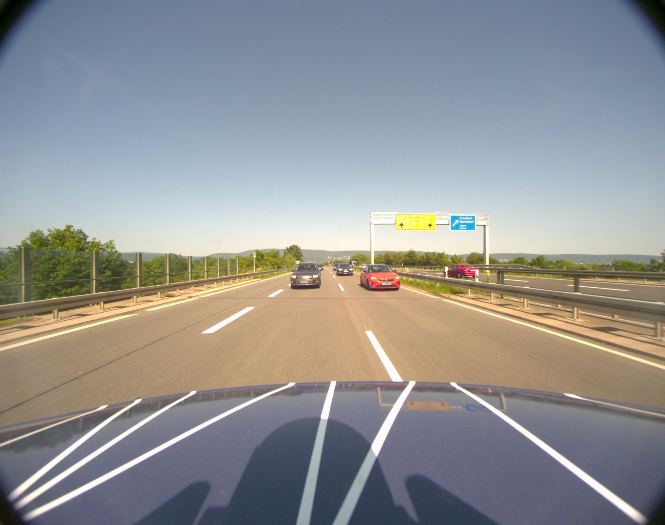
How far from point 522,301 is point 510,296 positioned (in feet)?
1.60

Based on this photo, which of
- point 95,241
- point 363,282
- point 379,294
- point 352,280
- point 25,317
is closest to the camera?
point 25,317

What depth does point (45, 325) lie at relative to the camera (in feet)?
21.4

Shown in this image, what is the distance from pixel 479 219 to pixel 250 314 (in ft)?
107

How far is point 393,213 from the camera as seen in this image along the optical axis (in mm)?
29926

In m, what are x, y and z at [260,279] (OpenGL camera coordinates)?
(-7.75, -1.47, -24.51)

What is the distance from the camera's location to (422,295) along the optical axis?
1111 centimetres

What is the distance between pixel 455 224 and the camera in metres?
30.3

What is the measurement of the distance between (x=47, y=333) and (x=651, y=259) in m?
36.4

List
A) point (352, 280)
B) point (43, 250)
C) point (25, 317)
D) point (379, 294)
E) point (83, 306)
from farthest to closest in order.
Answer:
1. point (43, 250)
2. point (352, 280)
3. point (379, 294)
4. point (83, 306)
5. point (25, 317)

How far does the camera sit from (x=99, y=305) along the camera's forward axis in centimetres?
751

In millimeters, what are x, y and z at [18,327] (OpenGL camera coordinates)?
(-8296, -1653, -6143)

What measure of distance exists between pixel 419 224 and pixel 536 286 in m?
16.3

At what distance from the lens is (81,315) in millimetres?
7744

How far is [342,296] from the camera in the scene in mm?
11473

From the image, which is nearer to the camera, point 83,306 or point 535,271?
point 83,306

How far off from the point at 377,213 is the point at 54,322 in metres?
28.3

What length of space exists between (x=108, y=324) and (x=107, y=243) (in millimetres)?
29035

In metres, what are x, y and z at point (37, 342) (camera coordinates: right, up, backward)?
(-6.83, -1.79, -5.38)

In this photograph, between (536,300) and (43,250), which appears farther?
(43,250)

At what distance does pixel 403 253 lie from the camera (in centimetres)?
7028

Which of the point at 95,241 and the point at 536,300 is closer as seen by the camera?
the point at 536,300

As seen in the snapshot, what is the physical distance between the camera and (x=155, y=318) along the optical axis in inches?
299
